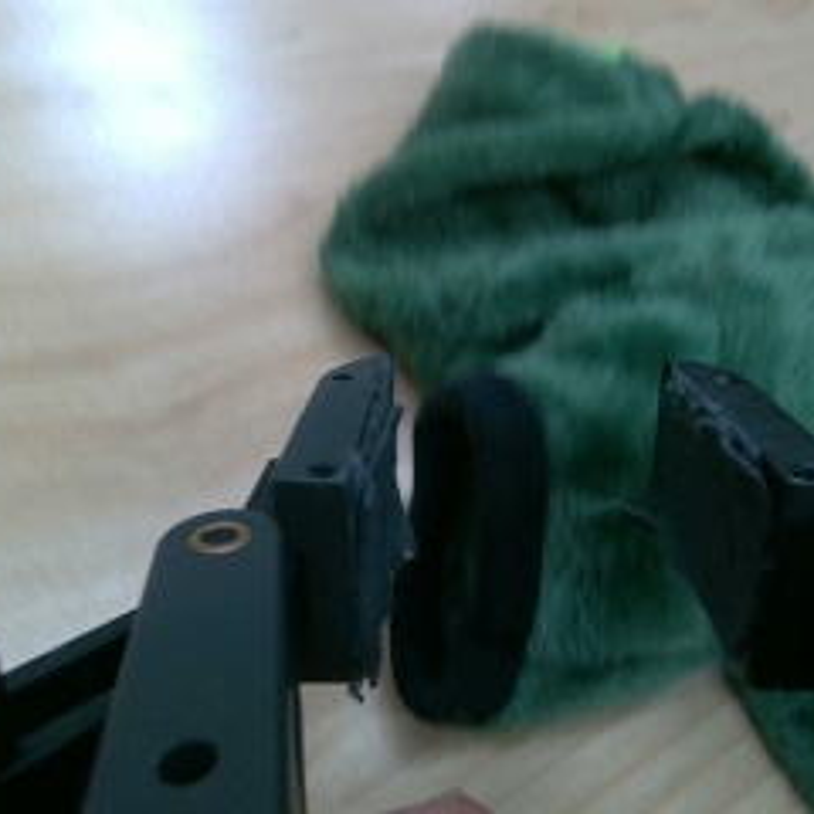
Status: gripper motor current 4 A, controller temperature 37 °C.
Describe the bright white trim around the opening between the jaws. The trim is dark, not white.
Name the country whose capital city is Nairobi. Kenya.
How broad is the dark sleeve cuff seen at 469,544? ~18 millimeters
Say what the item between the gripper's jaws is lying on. On a light wood-grain surface.
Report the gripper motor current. The gripper motor current is 4 A.
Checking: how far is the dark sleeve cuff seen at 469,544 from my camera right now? ~103 millimeters
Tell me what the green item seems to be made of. It seems to be made of soft, fuzzy fabric, like plush or fleece.
